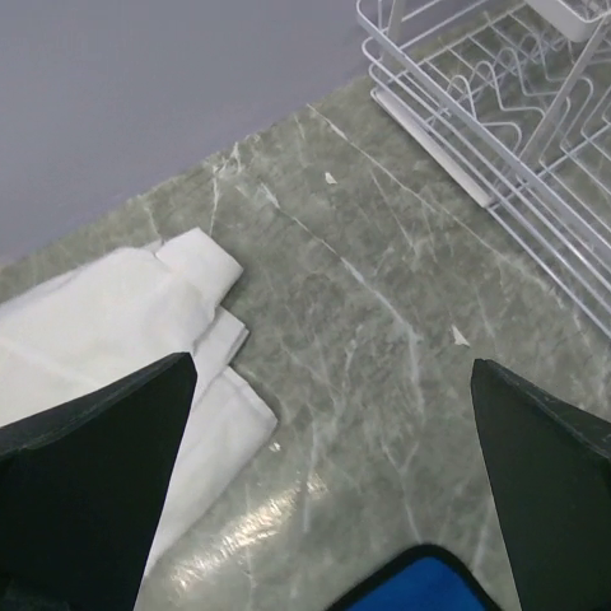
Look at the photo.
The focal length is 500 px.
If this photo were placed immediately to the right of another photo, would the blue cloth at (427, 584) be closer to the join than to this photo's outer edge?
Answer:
no
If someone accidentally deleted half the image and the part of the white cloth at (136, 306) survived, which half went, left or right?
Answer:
right
